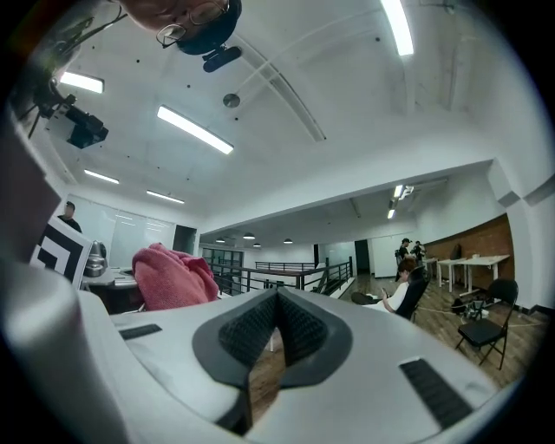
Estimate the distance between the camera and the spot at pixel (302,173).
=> 7.7 feet
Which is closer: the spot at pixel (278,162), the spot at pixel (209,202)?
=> the spot at pixel (278,162)
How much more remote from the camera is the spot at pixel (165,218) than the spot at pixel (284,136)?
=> 5.1 feet
